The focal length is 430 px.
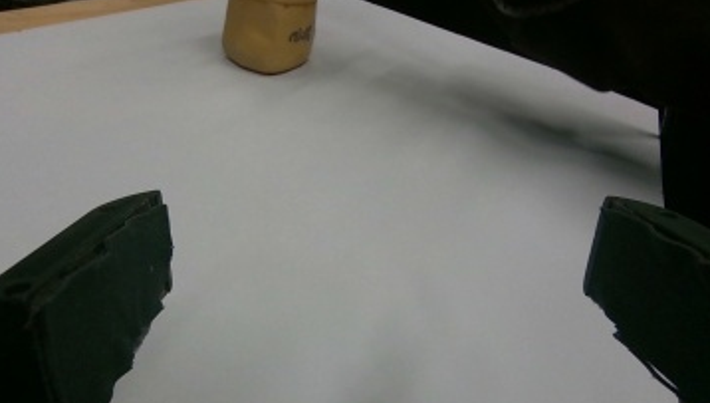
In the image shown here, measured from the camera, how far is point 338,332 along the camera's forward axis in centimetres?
19.1

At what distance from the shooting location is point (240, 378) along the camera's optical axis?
0.546ft

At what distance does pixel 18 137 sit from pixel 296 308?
0.20 meters

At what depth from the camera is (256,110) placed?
32.1cm

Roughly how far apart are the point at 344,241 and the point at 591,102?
0.38 meters

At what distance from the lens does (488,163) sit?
33.0 centimetres

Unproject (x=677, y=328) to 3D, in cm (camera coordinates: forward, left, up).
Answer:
(7.0, -5.1, -2.0)

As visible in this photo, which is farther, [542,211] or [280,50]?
[280,50]

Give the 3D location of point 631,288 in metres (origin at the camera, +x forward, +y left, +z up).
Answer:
(0.078, -0.049, -0.015)

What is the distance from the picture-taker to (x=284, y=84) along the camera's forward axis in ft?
1.19

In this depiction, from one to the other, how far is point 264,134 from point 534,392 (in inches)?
8.67

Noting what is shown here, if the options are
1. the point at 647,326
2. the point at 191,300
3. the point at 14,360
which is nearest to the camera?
the point at 14,360

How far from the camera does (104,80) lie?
310 mm

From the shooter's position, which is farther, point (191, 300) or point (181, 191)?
point (181, 191)

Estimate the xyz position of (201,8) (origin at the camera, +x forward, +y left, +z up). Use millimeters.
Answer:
(457, 168, 210)

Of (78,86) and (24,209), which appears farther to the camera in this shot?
(78,86)

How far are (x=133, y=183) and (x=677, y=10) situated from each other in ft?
1.15

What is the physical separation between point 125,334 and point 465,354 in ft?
0.53

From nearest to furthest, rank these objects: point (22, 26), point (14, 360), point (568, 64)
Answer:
point (14, 360) < point (568, 64) < point (22, 26)

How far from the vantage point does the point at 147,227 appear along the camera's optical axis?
8.0cm

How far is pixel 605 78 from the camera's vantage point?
320 mm

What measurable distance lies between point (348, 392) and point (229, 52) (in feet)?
0.99

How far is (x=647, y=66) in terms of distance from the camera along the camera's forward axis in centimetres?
29.9
